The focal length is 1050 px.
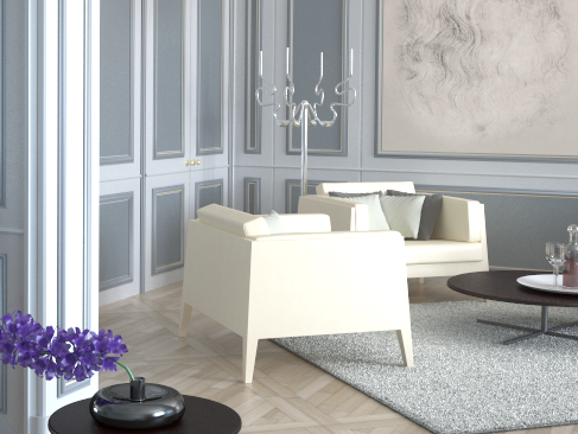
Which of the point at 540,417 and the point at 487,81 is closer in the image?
the point at 540,417

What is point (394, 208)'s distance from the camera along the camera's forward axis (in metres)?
5.97

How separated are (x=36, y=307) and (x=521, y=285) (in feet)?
8.38

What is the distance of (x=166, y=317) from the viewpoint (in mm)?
5269

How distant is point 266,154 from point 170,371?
113 inches

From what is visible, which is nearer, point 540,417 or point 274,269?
point 540,417

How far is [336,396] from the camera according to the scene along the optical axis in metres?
3.94

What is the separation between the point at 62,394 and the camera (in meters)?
3.37

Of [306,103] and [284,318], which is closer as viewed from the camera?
[284,318]

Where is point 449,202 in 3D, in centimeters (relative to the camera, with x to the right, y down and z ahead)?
(87, -9, 591)

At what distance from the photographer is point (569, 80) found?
6144mm

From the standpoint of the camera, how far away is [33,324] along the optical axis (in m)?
2.29

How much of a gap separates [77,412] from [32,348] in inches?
7.3

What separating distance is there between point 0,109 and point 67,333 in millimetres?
1204

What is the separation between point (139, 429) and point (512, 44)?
15.1 feet

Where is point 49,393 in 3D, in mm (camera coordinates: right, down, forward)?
(-756, 556, 3312)

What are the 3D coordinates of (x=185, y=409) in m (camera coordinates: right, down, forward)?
(-0.23, 0.42, 2.35)

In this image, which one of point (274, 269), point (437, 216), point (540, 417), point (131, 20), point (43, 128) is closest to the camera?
point (43, 128)

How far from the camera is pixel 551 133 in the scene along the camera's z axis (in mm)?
6209

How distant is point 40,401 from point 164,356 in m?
1.20

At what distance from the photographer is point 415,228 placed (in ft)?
19.3

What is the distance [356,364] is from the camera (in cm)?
438

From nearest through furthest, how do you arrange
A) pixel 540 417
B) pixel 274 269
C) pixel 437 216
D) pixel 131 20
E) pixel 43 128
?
pixel 43 128 → pixel 540 417 → pixel 274 269 → pixel 131 20 → pixel 437 216
